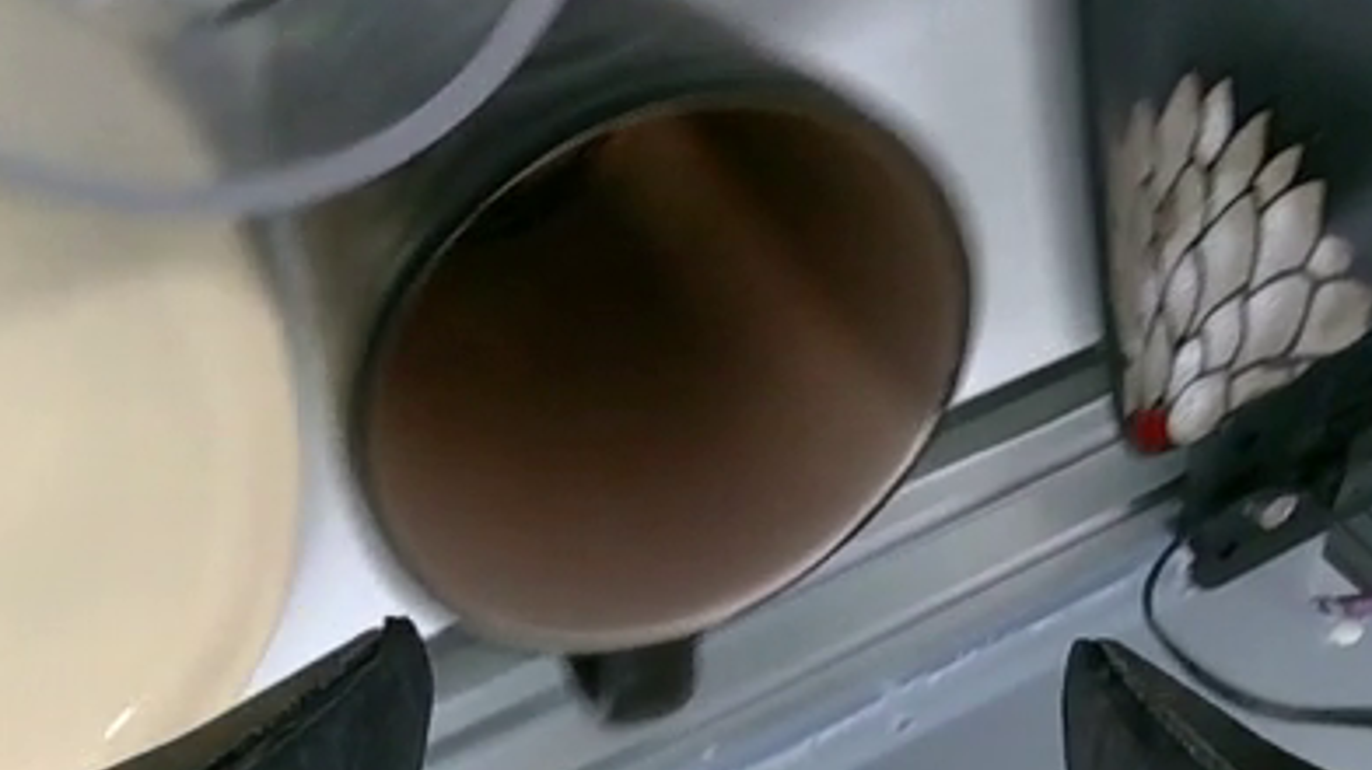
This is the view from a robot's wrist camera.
Would the mug go between two walls 3 centimeters apart? Reply YES or NO. -> NO
From where this photo was taken, how far away is the mug? In cm, please. Number only. -> 17.7
